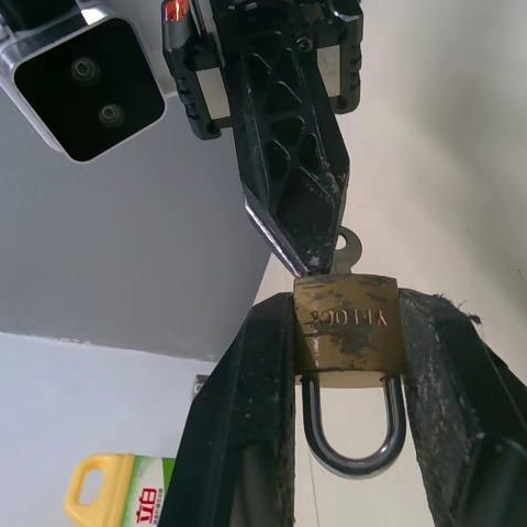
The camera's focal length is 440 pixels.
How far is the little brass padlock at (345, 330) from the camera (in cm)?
9.1
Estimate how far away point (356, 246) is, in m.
0.120
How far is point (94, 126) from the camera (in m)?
0.143
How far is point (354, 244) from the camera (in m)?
0.120
